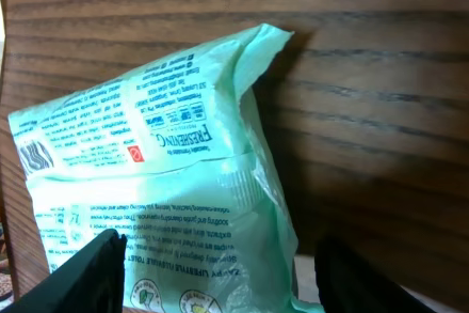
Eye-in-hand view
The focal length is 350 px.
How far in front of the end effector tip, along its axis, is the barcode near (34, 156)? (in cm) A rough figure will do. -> About 3 centimeters.
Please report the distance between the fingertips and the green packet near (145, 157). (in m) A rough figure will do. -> Around 0.03 meters, I'd say.
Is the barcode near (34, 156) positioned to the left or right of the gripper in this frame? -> Should be left.
